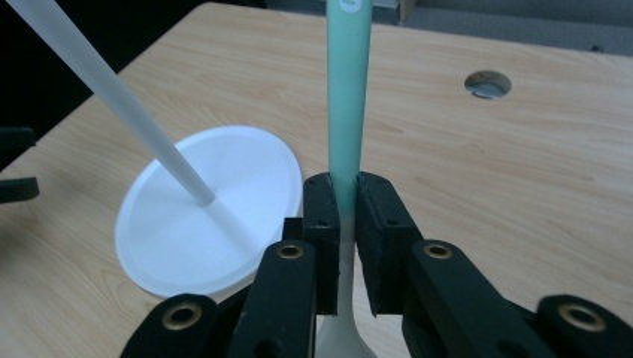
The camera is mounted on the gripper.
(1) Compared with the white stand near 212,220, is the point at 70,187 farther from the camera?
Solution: Yes
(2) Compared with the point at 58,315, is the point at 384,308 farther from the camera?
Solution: No
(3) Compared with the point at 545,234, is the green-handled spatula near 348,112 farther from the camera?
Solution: No
